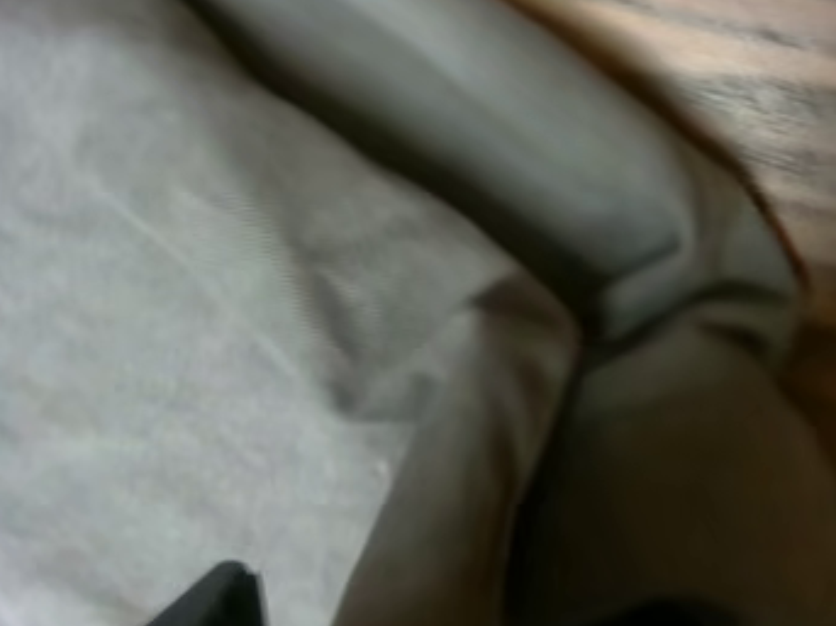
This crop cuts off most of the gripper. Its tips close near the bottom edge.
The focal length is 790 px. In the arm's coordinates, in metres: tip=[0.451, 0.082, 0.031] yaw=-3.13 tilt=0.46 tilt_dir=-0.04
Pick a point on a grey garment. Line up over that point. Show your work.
Grey garment: pixel (137, 305)
Where the gripper would land: (508, 477)
Offset right in the image ≈ -0.066 m
Offset up in the image ≈ 0.018 m
Image right, in the arm's axes = (cos(yaw), sin(yaw)) = (cos(-3.13), sin(-3.13)) = (-1.000, -0.012)
Image up, in the arm's axes = (-sin(yaw), cos(yaw)) = (0.012, -1.000)
Move = offset right · image right + offset up · image up = -0.066 · (-1.000, -0.012) + 0.018 · (0.012, -1.000) = (0.066, -0.017) m
Target = tip + move = (0.451, 0.082) + (0.066, -0.017) = (0.517, 0.065) m
Distance to move = √(0.066² + (-0.017)²) = 0.068 m
Lined up before moving (within 0.02 m)? 0.068 ≥ 0.02, so no
